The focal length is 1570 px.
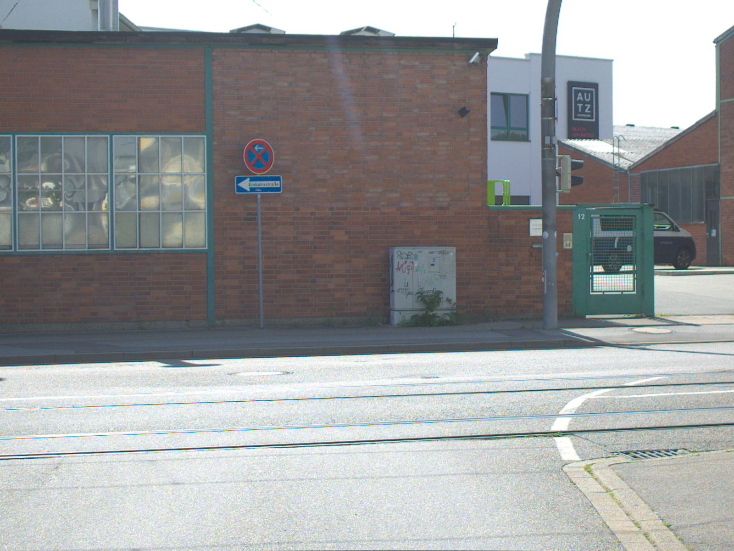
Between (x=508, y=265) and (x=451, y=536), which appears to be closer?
(x=451, y=536)

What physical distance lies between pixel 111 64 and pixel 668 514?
20.1 meters

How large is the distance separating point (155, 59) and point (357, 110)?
3622 mm

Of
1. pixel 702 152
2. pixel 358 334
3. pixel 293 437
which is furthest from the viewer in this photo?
pixel 702 152

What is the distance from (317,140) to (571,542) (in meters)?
20.3

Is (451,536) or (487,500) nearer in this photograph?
(451,536)

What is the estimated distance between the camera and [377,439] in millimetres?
11237

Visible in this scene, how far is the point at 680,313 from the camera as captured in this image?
29.2 meters

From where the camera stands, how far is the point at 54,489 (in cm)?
907

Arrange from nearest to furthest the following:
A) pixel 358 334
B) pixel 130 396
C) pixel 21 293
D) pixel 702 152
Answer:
pixel 130 396
pixel 358 334
pixel 21 293
pixel 702 152

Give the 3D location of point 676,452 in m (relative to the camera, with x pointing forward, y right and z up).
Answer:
(10.54, 2.08, -1.18)

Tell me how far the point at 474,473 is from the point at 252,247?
1803cm

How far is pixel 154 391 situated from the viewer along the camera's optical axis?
48.5 ft

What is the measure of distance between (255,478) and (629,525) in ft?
8.31

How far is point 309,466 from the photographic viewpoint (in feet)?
32.8

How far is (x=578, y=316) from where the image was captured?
28.1 metres

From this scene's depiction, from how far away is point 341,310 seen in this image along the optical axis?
90.8 feet

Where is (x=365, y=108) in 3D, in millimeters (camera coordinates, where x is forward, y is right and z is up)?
(27738, -18, 2920)

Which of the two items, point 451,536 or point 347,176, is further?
point 347,176

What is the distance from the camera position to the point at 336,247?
27712 mm

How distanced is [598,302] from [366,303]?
434cm

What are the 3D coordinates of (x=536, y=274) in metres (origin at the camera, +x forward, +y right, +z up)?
(28.42, 3.06, 0.02)

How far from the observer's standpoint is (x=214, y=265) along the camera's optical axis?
89.5ft
